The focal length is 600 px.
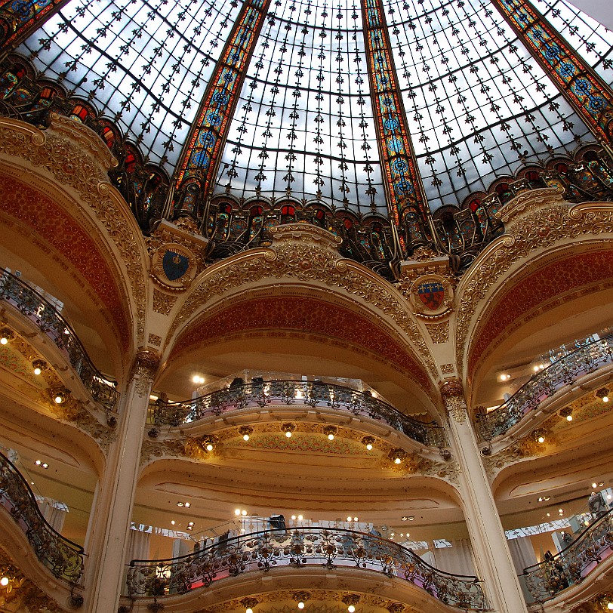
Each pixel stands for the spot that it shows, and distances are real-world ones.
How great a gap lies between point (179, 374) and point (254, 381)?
2.63m

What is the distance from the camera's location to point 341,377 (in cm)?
1614

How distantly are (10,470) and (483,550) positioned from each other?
27.5 feet

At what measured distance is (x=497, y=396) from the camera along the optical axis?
626 inches

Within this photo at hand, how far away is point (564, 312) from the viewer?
51.0ft

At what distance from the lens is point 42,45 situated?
15062mm

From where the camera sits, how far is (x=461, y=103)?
1877 cm

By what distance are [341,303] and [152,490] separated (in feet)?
21.3

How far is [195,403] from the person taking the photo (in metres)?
13.1

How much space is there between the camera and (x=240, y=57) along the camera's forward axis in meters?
18.4

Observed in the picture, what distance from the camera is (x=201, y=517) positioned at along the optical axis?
12898mm

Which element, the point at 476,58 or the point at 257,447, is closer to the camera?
the point at 257,447

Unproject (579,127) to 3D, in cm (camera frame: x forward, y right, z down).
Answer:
(1734, 791, -517)

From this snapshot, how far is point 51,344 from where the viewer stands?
1092 cm

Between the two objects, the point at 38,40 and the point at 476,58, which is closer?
the point at 38,40

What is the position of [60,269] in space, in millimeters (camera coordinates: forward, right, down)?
(13617, -5592, -833)

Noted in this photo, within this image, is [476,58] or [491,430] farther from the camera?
[476,58]

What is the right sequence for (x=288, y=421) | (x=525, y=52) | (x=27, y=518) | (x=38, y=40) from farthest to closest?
1. (x=525, y=52)
2. (x=38, y=40)
3. (x=288, y=421)
4. (x=27, y=518)

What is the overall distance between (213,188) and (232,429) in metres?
7.53

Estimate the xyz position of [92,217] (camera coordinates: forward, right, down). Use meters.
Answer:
(13.52, -4.83, -2.00)

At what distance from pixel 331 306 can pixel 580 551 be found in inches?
311

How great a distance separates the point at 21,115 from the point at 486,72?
13.4 metres

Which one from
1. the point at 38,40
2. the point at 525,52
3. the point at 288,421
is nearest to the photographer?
the point at 288,421
